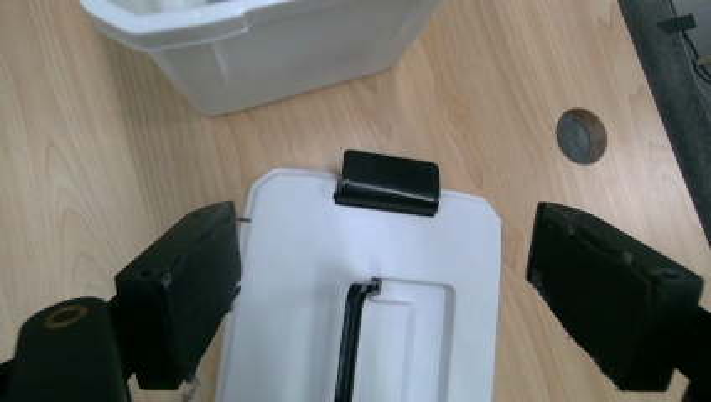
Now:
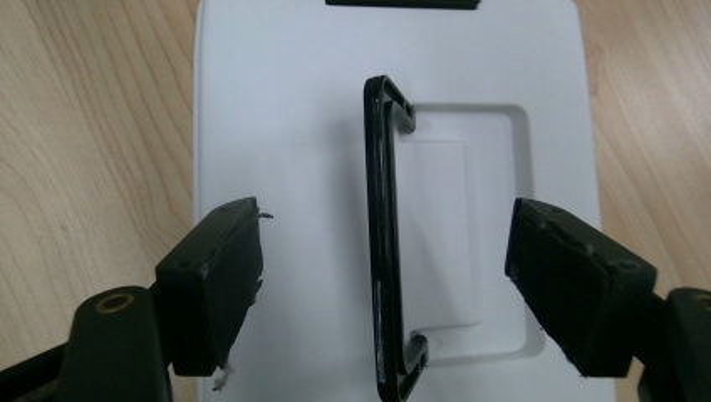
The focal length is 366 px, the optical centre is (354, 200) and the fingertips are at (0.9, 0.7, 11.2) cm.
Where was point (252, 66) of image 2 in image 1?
[280, 239]
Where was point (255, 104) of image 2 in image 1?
[277, 266]
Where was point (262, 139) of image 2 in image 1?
[276, 292]
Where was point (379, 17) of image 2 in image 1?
[369, 217]
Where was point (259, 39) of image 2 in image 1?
[287, 222]
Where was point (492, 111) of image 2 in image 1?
[434, 285]
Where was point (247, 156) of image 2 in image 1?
[264, 303]
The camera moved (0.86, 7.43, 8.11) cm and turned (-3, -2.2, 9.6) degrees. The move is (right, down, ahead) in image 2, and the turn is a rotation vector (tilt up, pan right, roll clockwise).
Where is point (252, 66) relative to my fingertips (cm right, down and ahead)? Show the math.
Same point in image 1: (280, 239)
Lens distortion: small
With the camera's turn undone = (280, 239) rotated by (3, 2.2, -9.6) degrees = (301, 230)
Disparity in y = 230 - 66 = 164 px
Pixels from centre = 230 - 200 = 30 px
Depth = (focal length * move down - pixels from centre * move ahead) / disparity = (366 * 7.43 - 30 * 8.11) / 164 = (2719.38 - 243.3) / 164 = 2476.08 / 164 = 15.1 cm
Right of the camera = (x - centre x) * depth / focal length = (252 - 354) * 15.1 / 366 = -4.2 cm
Down from the camera = (y - centre y) * depth / focal length = (66 - 200) * 15.1 / 366 = -5.5 cm
Offset = (right, down, depth) - fingertips = (-4.2, -5.5, 15.1) - (0.9, 0.7, 11.2) = (-5.1, -6.2, 3.9) cm
If I closed now, would that point be between the fingertips? no
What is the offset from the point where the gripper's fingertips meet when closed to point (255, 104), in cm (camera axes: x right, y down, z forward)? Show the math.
Same point in image 1: (277, 266)
Lens distortion: small
With the camera's turn undone = (277, 266) rotated by (3, 2.2, -9.6) degrees = (302, 257)
Disparity in y = 257 - 104 = 153 px
Pixels from centre = 257 - 200 = 57 px
Depth = (focal length * move down - pixels from centre * move ahead) / disparity = (366 * 7.43 - 57 * 8.11) / 153 = (2719.38 - 462.27) / 153 = 2257.11 / 153 = 14.8 cm
Right of the camera = (x - centre x) * depth / focal length = (255 - 354) * 14.8 / 366 = -4.0 cm
Down from the camera = (y - centre y) * depth / focal length = (104 - 200) * 14.8 / 366 = -3.9 cm
Offset = (right, down, depth) - fingertips = (-4.0, -3.9, 14.8) - (0.9, 0.7, 11.2) = (-4.9, -4.6, 3.6) cm
If I closed now, would that point be between the fingertips? no
